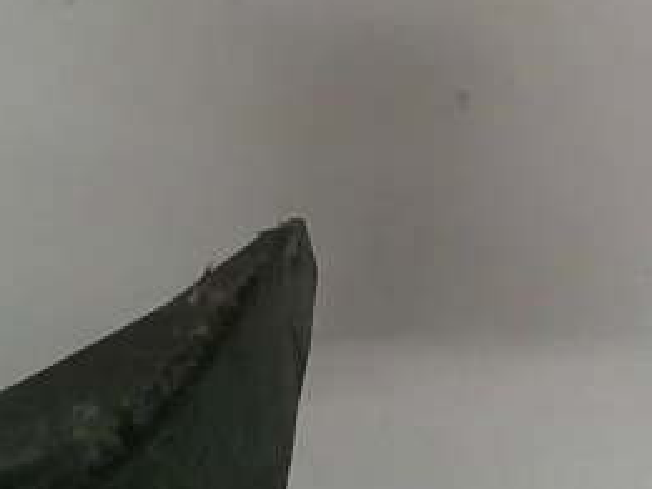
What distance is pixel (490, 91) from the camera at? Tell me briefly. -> Looking through the camera, pixel (490, 91) is about 230 mm away.
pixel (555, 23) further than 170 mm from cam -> yes
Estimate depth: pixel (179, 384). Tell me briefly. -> The camera sees pixel (179, 384) at a depth of 94 mm.
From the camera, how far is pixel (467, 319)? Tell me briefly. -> From the lens, pixel (467, 319) is about 226 mm away.
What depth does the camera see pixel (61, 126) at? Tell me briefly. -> The camera's distance to pixel (61, 126) comes out to 243 mm.
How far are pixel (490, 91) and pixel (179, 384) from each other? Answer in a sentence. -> The real-world distance between pixel (490, 91) and pixel (179, 384) is approximately 154 mm.
